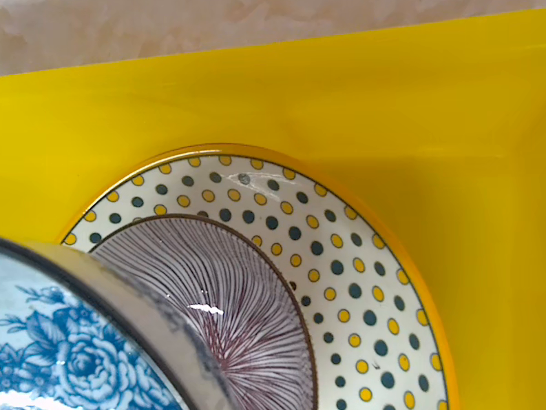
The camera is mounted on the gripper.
depth to the point at <292, 205> ... 21 centimetres
depth to the point at <116, 7> ... 31 centimetres
depth to the point at <30, 123> ... 22 centimetres
depth to the point at <443, 150> ... 22 centimetres
depth to the point at <62, 353> ... 13 centimetres
depth to the point at <250, 218> ... 22 centimetres
